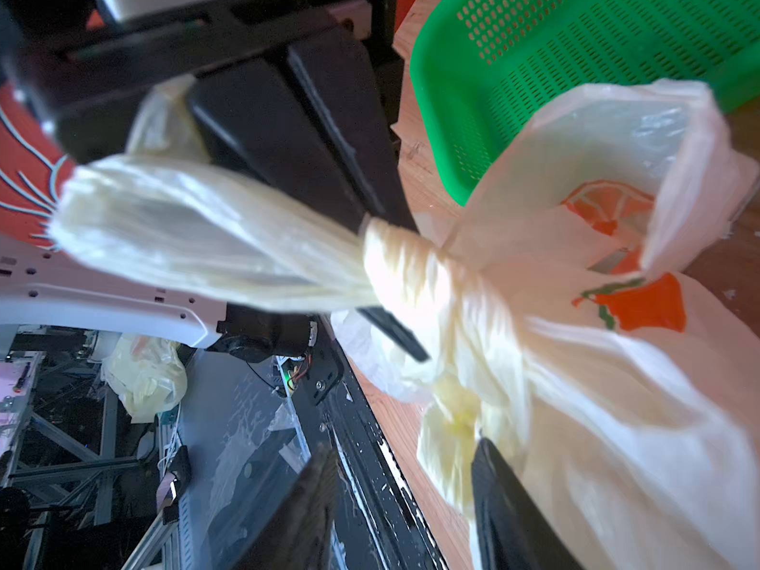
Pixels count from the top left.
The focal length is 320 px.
[request] Find the depth of the green perforated basket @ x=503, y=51. Give it in mm. Return JSON.
[reply] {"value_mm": 385}
[request] For alignment with the green perforated basket, would you move the gripper left or right? Return JSON.
[reply] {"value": "right"}
[request] In the wrist cam, what up/down offset separates the end effector's pointing axis from the green perforated basket? Give it in mm. Return JSON. Count down as positive.
[reply] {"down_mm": -139}
